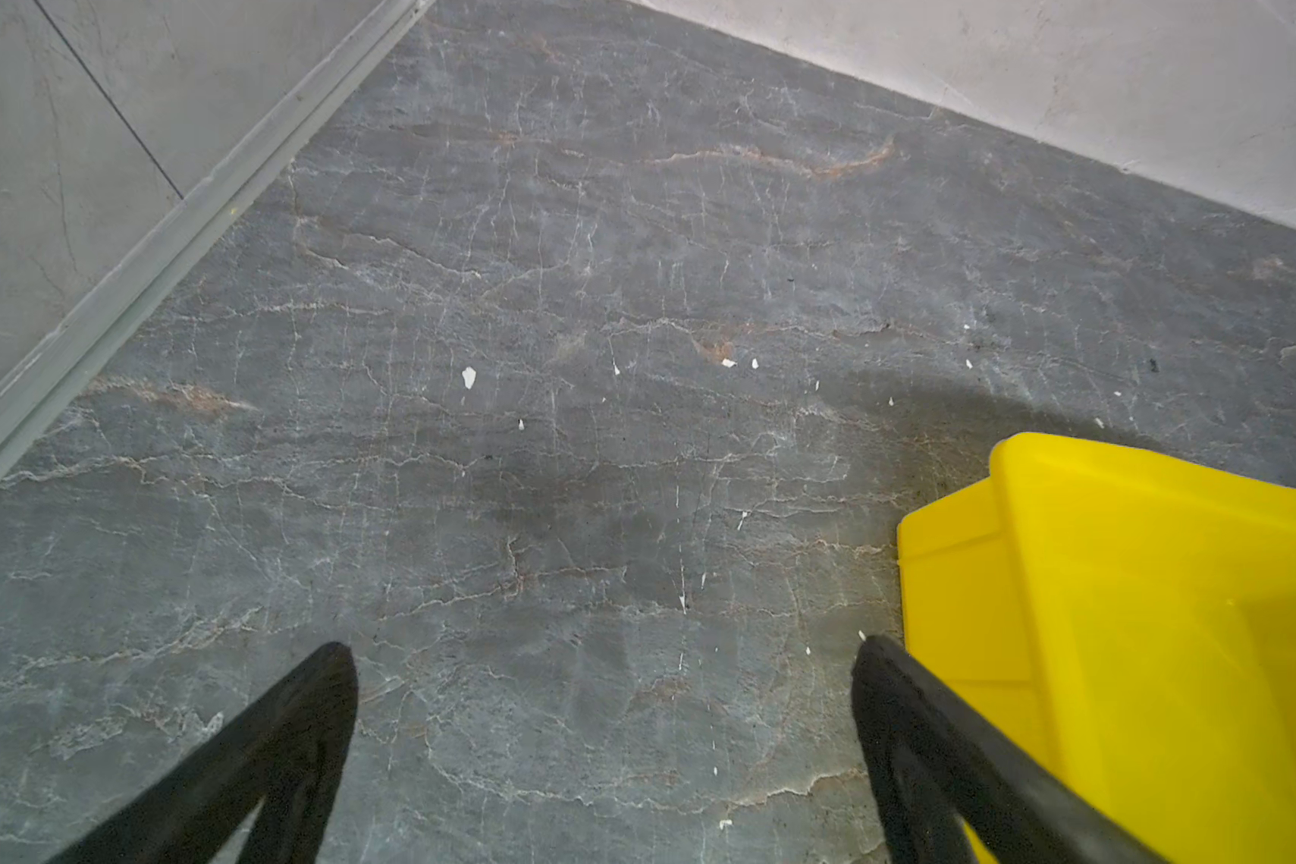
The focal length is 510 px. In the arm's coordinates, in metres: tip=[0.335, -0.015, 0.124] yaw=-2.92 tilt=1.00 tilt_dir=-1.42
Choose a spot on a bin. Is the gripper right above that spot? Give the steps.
Bin: pixel (1140, 623)
Where the gripper would land: (565, 695)
Gap right in the image ~ 0.254 m
Gap up in the image ~ 0.025 m
Image right, in the arm's axes = (cos(yaw), sin(yaw)) = (cos(-2.92), sin(-2.92)) = (-0.976, -0.220)
Image up, in the arm's axes = (-sin(yaw), cos(yaw)) = (0.220, -0.976)
Move = gap right * image right + gap up * image up = 0.254 * (-0.976, -0.220) + 0.025 * (0.220, -0.976) = (-0.242, -0.080) m
Goal = tip + move = (0.335, -0.015) + (-0.242, -0.080) = (0.093, -0.095) m
Length of the move = sqrt((-0.242)**2 + (-0.080)**2) = 0.255 m
Lined up (within 0.02 m)? 0.255 >= 0.02, so no
